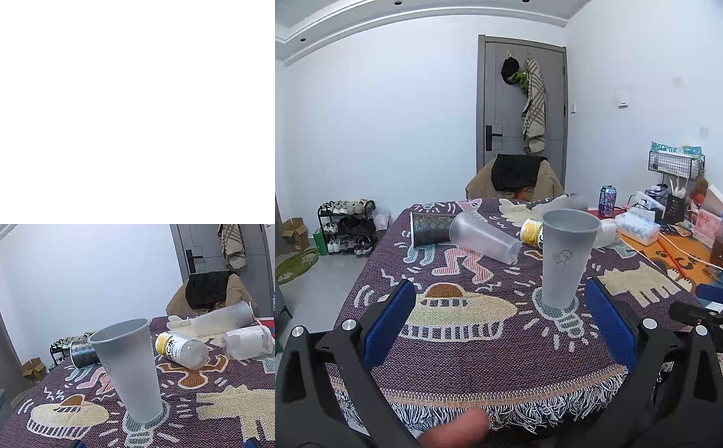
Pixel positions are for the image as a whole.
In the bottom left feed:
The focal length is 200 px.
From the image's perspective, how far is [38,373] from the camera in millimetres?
2551

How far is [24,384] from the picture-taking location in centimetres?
267.2

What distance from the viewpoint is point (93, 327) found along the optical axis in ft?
7.443

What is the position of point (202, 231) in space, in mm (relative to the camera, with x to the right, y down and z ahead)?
(556, -1027, 1624)

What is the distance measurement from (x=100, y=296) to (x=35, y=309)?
38.50 inches

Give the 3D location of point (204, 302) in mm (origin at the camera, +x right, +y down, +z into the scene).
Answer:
(394, -211, 1130)

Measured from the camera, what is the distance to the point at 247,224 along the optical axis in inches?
57.46

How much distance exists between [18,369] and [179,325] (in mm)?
2798

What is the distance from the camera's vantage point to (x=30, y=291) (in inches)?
90.90

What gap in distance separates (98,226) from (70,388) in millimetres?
1914

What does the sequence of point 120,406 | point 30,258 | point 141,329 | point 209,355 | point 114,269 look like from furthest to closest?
point 30,258, point 114,269, point 209,355, point 120,406, point 141,329

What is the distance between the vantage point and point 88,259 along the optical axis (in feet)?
6.562

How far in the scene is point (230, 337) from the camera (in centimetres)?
37.5

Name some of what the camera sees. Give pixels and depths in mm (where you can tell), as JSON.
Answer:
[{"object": "yellow-labelled bottle", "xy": [180, 348], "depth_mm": 396}, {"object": "clear jar", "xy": [248, 346]}, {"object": "tall frosted tumbler", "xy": [222, 318], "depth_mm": 554}]

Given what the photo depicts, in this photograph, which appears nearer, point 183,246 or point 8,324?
point 183,246

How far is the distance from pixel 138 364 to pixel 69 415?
8.63 inches

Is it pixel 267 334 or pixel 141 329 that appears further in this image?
pixel 267 334

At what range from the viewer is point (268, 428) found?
0.646ft
